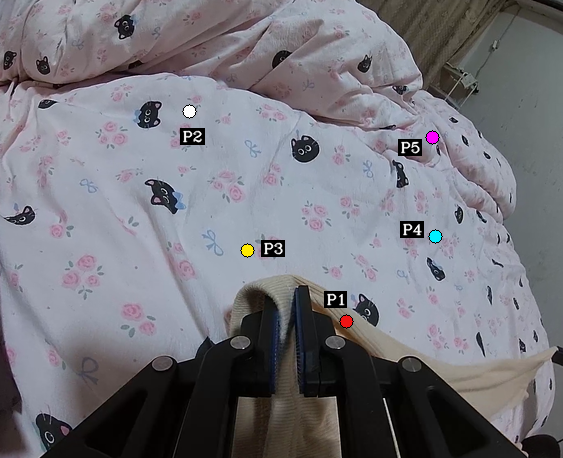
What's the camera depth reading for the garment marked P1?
120 millimetres

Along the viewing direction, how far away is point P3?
169 millimetres

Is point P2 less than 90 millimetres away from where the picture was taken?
no

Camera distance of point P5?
346 millimetres

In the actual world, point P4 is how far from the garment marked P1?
232 millimetres

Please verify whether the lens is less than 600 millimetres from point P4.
yes

